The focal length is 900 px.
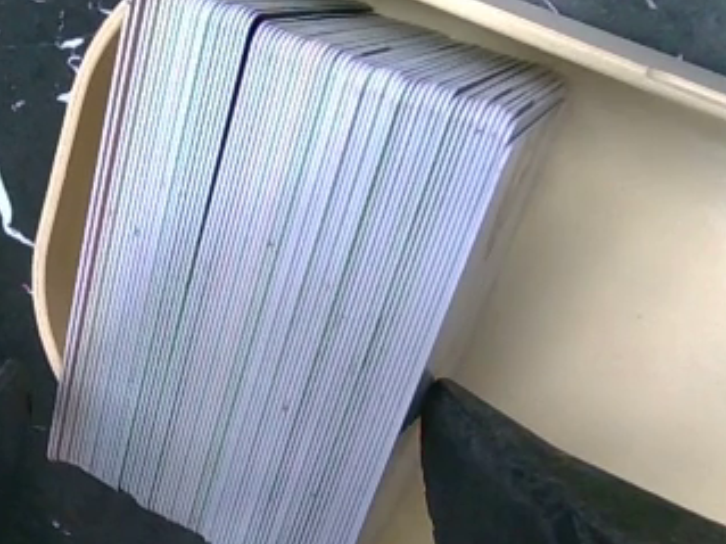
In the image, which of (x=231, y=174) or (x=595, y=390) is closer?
(x=231, y=174)

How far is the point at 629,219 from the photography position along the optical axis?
0.554 ft

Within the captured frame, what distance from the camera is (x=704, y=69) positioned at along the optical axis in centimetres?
15.9

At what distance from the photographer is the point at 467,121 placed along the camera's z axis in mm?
115

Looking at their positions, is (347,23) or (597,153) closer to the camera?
(347,23)

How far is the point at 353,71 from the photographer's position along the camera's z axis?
11.6 centimetres

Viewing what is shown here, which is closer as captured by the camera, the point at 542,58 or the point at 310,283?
the point at 310,283

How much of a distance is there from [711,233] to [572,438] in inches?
1.87

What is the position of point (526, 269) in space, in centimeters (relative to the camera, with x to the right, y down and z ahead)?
(3.0, 0.0, 17.6)

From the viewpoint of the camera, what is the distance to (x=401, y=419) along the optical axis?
131 millimetres

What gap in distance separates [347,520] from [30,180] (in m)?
0.12

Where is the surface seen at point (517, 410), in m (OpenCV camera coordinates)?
(0.030, 0.028, 0.185)

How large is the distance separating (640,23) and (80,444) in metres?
0.12

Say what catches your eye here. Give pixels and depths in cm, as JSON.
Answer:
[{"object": "cards", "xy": [271, 274], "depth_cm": 12.7}]

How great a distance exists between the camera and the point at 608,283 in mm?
173

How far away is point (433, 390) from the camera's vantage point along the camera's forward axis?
0.455 ft

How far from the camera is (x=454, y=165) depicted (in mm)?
118

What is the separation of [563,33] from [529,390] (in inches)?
2.99
